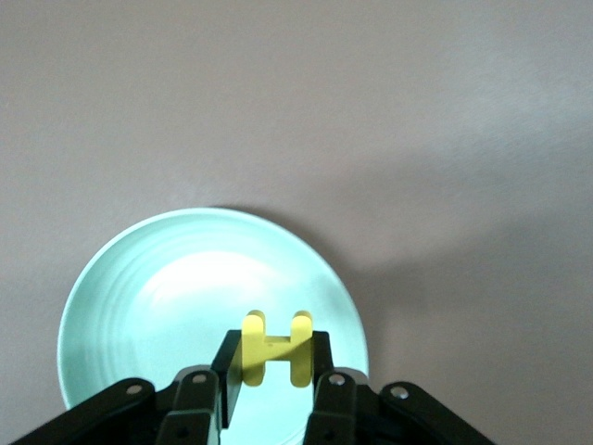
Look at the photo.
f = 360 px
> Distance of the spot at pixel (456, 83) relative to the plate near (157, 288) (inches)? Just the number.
9.5
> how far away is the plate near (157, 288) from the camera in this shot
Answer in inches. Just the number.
9.7
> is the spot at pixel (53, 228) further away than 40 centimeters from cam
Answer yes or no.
no
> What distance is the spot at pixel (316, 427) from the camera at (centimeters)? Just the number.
9.0
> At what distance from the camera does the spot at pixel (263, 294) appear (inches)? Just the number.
9.4
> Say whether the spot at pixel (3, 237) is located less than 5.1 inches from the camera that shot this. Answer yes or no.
no
